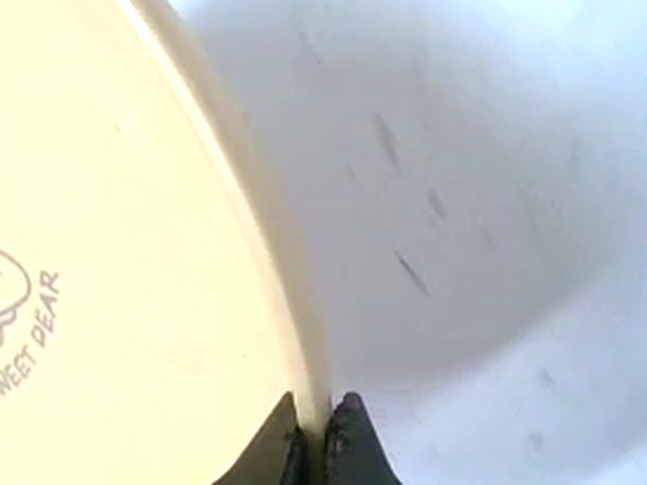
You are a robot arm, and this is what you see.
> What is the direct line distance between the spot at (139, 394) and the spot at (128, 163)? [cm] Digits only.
4.5
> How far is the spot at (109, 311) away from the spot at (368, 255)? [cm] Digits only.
14.2
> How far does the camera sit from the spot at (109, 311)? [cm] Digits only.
17.4
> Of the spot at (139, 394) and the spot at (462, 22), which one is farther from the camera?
spot at (462, 22)
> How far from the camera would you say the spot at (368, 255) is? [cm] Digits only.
30.5
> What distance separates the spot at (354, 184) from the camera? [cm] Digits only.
30.3
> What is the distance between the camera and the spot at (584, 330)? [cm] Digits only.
28.3
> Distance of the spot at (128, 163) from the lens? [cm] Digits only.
15.9
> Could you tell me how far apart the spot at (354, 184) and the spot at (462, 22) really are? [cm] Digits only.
6.1
